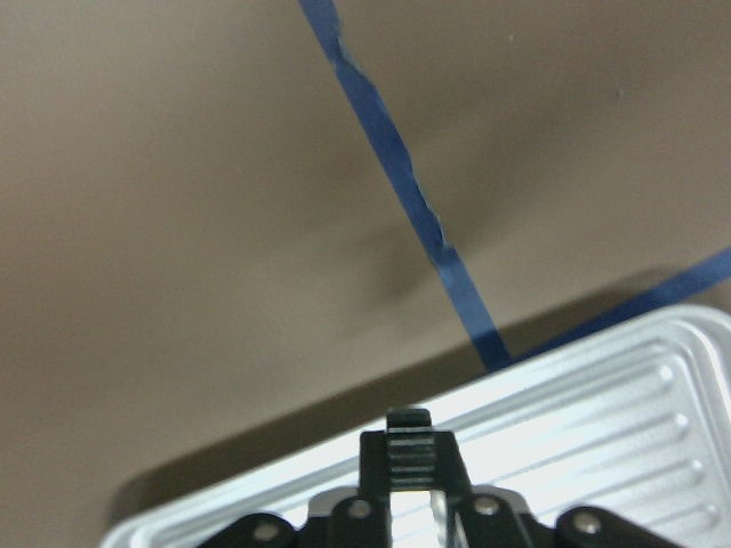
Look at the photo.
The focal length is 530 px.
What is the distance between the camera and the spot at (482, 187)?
About 18.2 centimetres.
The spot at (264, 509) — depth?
About 20.6 centimetres.
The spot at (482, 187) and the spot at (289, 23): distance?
About 8.5 centimetres.
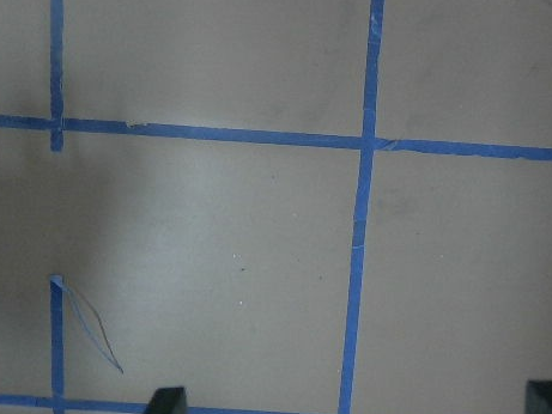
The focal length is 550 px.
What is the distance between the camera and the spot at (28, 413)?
About 50.0 centimetres.
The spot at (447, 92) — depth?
About 42.3 centimetres.
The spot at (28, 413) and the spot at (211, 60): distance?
About 34.3 centimetres.
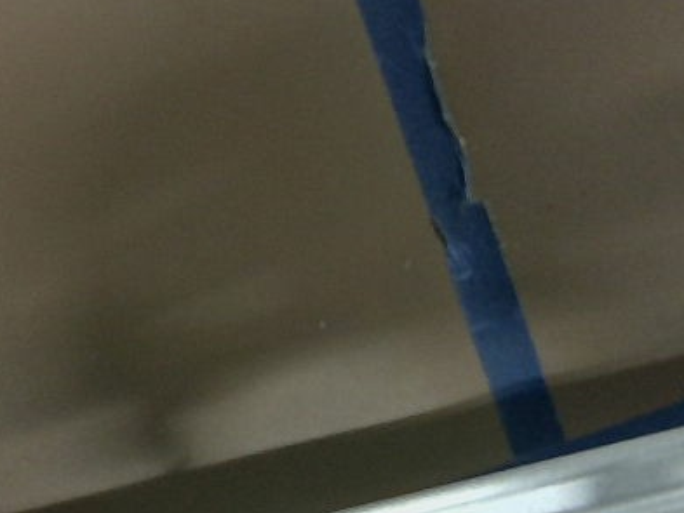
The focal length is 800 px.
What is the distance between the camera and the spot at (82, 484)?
About 15.0 centimetres.
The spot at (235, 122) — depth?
About 14.3 centimetres.
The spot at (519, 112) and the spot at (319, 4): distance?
About 4.0 centimetres.
